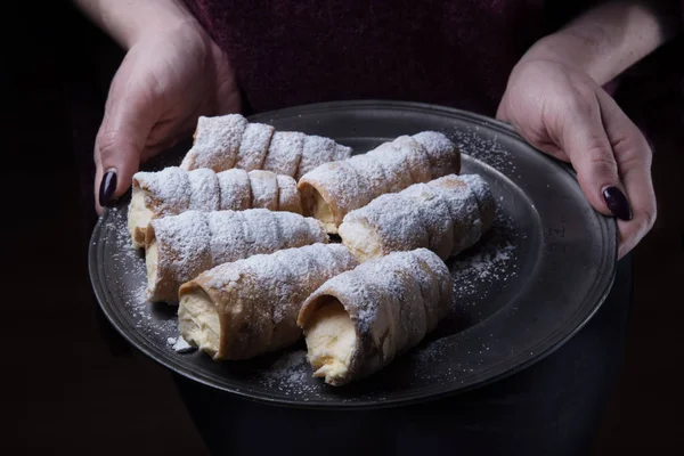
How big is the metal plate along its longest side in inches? 11.2
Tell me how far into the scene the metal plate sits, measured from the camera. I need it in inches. 28.0
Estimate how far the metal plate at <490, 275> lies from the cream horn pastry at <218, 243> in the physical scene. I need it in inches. 6.1
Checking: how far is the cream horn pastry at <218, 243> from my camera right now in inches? 27.0
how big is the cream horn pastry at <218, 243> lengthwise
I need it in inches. 3.8
